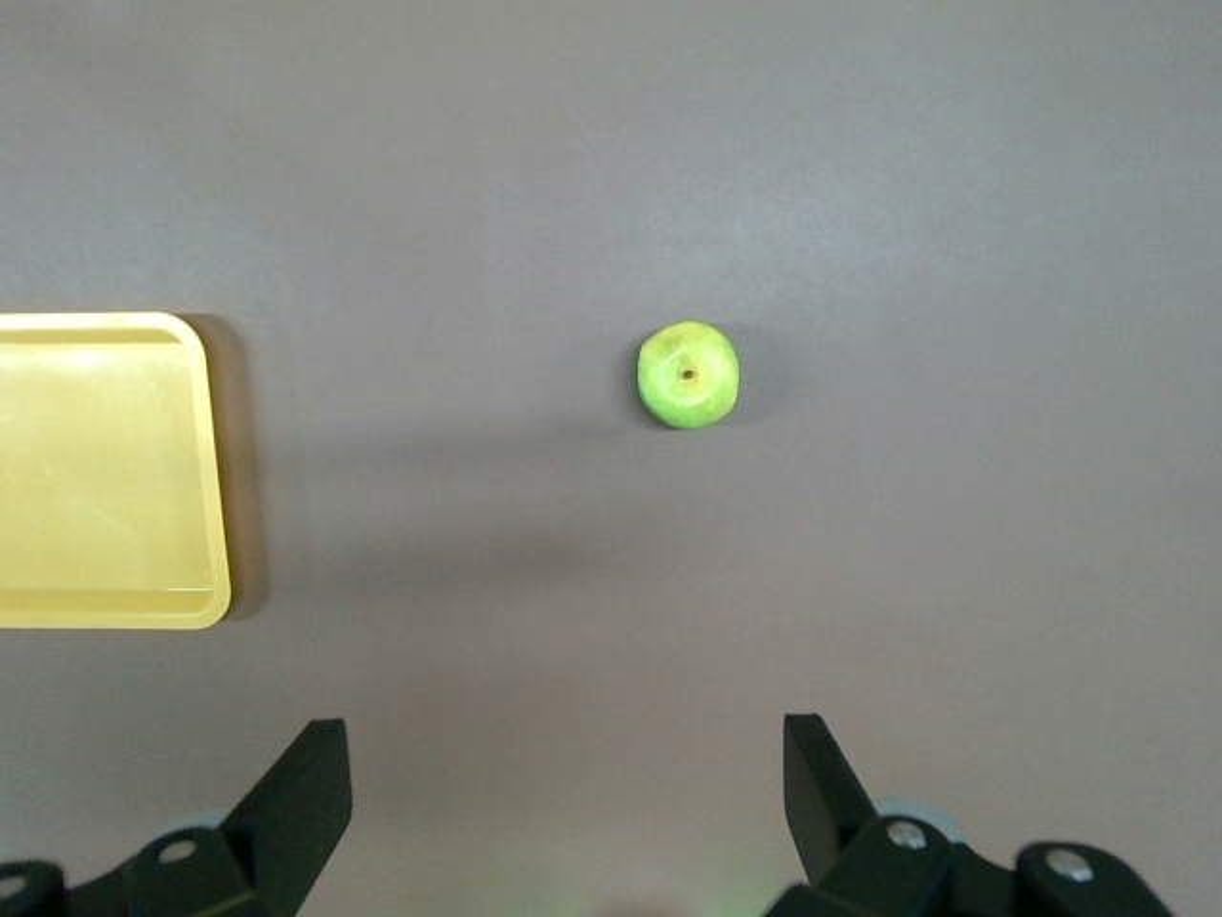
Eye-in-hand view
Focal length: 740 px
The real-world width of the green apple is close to 2.8 inches.
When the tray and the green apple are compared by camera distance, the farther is the tray.
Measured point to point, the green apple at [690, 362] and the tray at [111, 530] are 20.4 inches apart.
